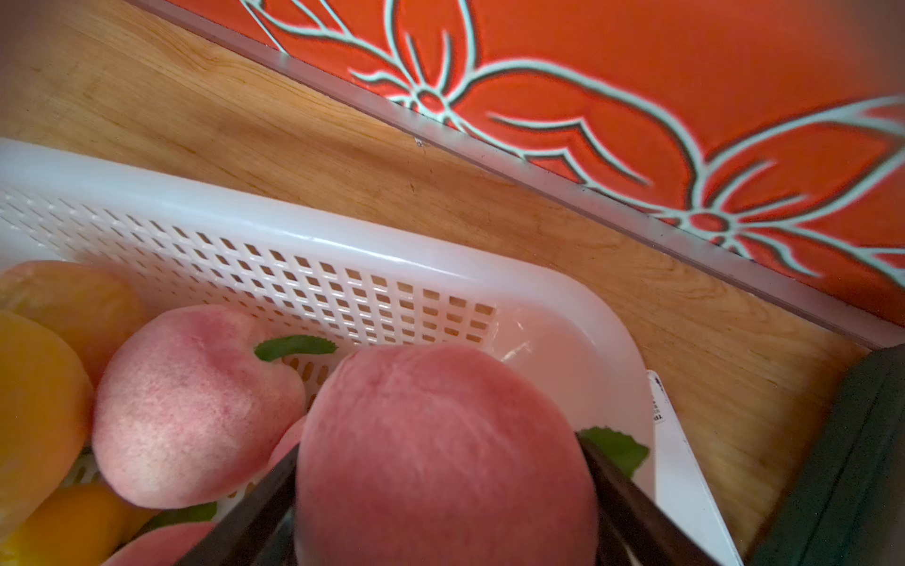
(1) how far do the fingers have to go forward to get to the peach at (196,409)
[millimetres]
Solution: 24 mm forward.
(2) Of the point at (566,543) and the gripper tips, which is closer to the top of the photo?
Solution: The gripper tips are closer to the top edge than the point at (566,543).
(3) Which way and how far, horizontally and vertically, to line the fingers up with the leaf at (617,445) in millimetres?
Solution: It needs 50 mm to the right and 6 mm up.
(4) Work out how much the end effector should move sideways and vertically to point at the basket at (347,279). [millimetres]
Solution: Jog 40 mm to the left and 29 mm up.
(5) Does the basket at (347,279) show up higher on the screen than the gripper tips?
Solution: Yes.
